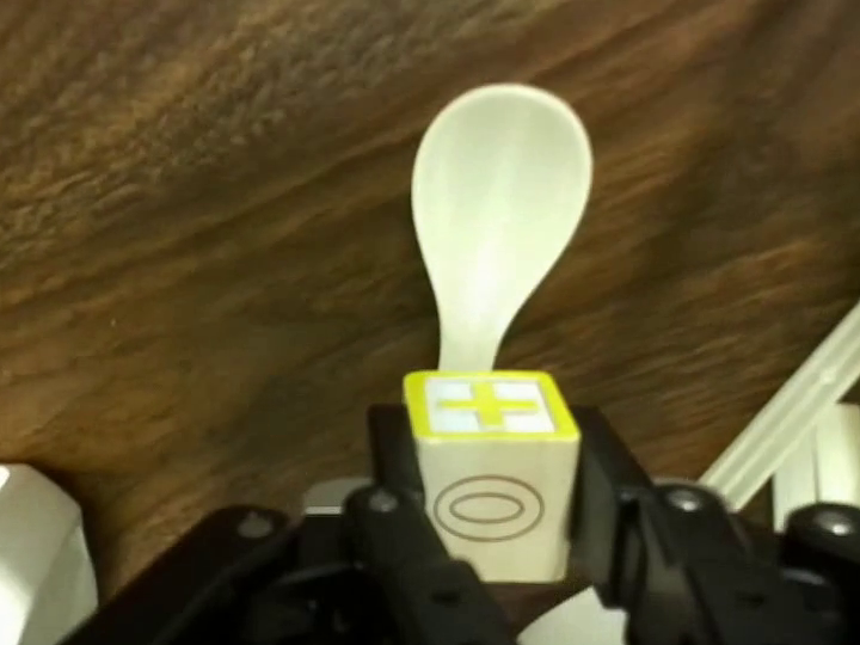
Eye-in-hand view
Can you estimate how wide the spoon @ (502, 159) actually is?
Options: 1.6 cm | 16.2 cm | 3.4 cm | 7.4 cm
3.4 cm
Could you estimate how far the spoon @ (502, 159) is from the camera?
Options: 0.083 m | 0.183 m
0.183 m
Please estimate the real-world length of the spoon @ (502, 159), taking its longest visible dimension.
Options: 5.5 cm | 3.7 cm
5.5 cm
